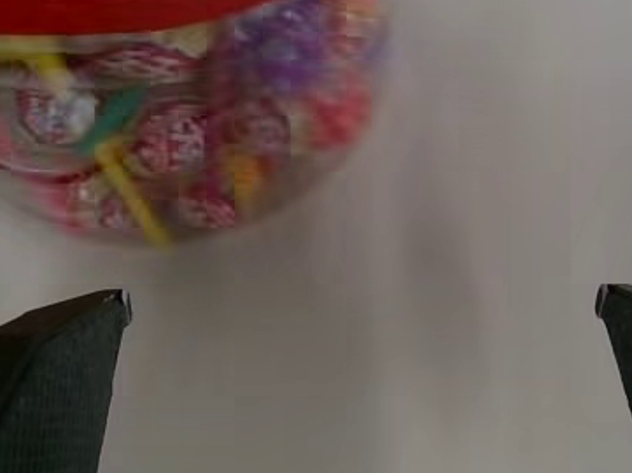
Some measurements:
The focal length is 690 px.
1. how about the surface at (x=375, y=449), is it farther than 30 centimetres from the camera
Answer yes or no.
no
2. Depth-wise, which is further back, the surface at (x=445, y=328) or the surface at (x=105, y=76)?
the surface at (x=445, y=328)
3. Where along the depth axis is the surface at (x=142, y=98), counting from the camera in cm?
15.6 centimetres
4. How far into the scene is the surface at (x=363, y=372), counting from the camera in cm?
17.9 centimetres
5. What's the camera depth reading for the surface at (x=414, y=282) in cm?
19.2 centimetres
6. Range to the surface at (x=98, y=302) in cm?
9.2 centimetres
